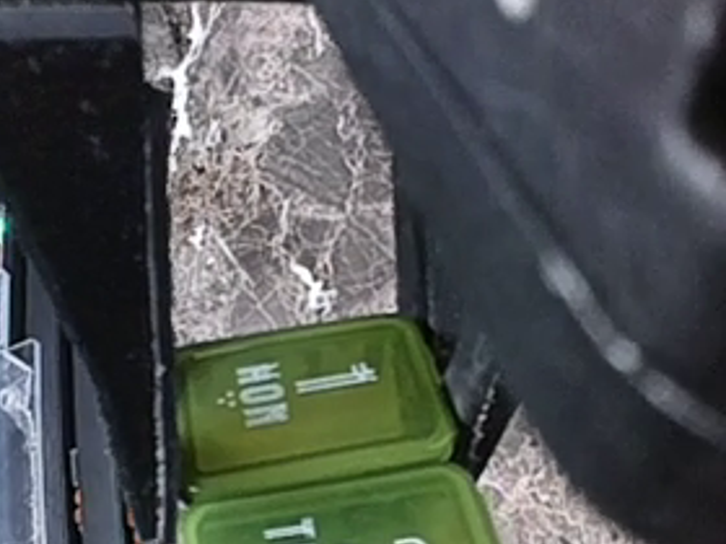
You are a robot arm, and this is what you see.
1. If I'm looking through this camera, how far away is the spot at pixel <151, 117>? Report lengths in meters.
0.084 meters
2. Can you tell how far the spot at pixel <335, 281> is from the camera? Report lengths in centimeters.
37.7 centimeters
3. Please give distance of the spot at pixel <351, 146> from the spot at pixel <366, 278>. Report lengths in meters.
0.072 meters
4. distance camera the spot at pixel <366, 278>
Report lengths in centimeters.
37.2 centimeters
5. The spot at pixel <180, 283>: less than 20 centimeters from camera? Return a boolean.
false
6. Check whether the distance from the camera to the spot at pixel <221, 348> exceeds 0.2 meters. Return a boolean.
false
